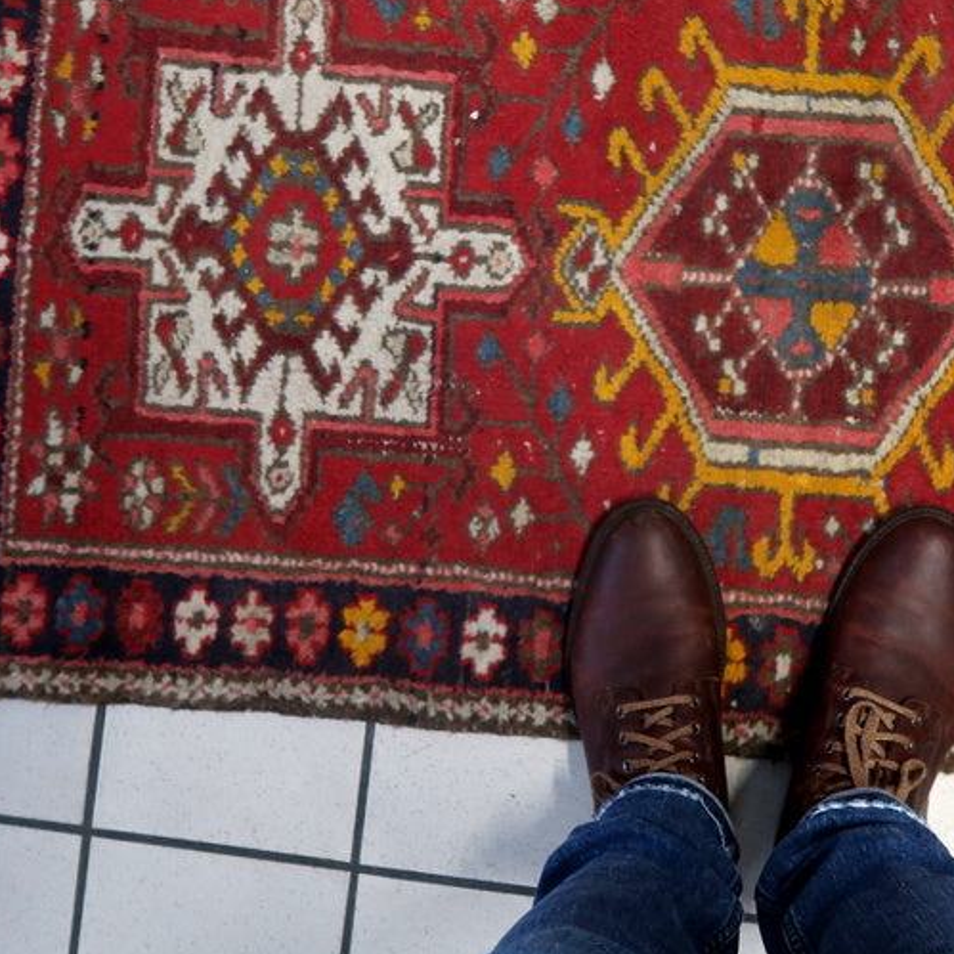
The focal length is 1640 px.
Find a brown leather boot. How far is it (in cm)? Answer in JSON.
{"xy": [889, 666], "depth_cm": 113.3}
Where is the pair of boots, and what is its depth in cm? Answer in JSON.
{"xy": [844, 689], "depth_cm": 113.6}
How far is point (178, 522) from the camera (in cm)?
118.9
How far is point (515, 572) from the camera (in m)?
1.182
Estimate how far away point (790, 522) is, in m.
1.177
